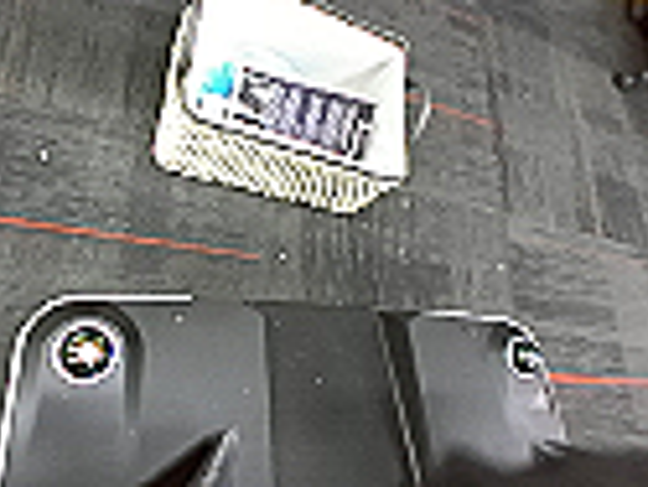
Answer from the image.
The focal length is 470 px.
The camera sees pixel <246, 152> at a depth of 28.2 inches.
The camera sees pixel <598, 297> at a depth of 48.9 inches.
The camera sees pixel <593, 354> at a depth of 46.0 inches.
